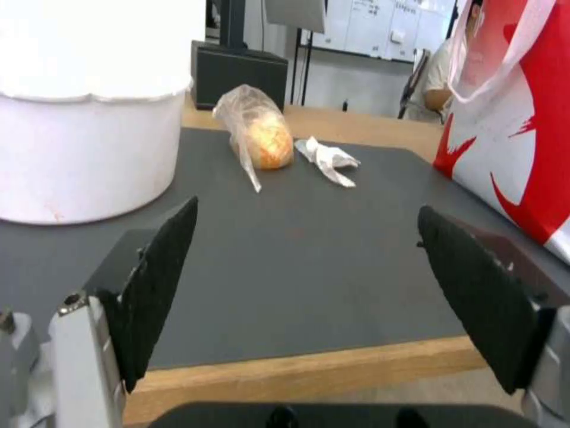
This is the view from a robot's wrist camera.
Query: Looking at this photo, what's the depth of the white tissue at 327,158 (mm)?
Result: I'd say 416 mm.
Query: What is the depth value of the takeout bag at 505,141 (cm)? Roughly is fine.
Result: About 38 cm.
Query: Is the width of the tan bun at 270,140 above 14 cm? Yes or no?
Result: no
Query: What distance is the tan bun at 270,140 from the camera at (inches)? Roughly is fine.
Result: Maybe 15 in.
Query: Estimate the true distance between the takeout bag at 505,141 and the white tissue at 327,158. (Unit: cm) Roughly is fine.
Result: 24 cm
